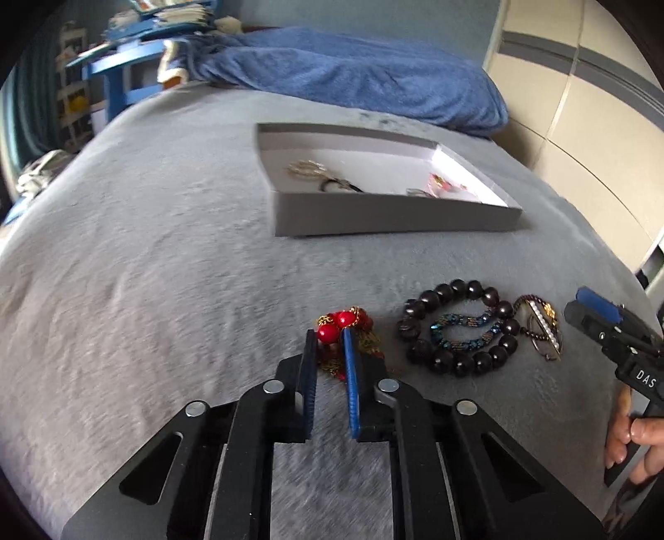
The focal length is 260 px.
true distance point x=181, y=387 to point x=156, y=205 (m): 0.166
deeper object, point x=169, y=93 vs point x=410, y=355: point x=169, y=93
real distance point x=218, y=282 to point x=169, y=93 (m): 0.674
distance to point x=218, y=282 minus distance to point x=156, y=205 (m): -0.038
